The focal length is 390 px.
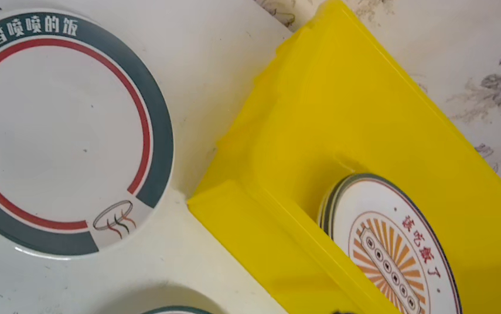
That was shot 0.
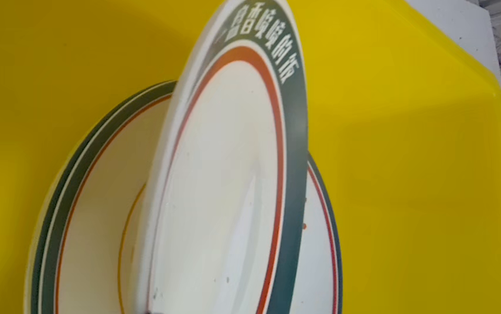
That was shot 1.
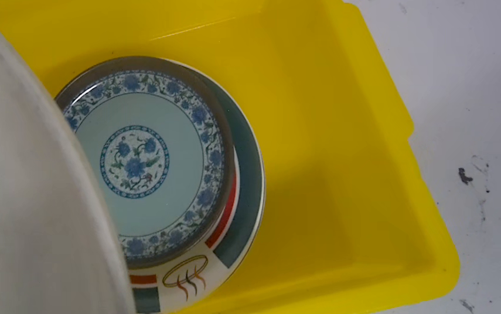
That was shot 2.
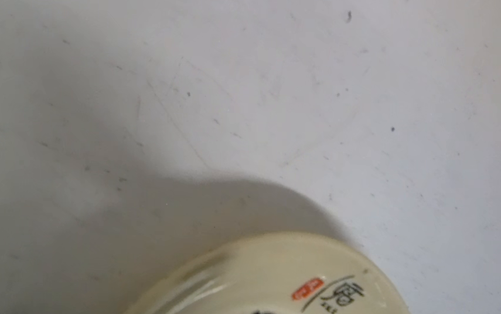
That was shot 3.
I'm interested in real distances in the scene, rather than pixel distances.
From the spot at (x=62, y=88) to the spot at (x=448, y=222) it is 17.3 centimetres.
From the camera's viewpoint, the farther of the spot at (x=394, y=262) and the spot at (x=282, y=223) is the spot at (x=394, y=262).
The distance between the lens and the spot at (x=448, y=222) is 20.1 centimetres.
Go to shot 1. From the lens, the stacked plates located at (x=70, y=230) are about 14.7 centimetres away.
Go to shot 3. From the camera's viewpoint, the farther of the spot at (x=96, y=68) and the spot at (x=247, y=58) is the spot at (x=247, y=58).
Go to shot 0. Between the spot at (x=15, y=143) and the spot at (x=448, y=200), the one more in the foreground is the spot at (x=15, y=143).
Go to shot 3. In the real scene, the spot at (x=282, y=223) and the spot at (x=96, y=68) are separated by 7.7 centimetres, point to point.
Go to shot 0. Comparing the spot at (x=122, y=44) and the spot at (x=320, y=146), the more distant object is the spot at (x=320, y=146).
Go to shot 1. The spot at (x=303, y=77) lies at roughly 19.0 centimetres from the camera.
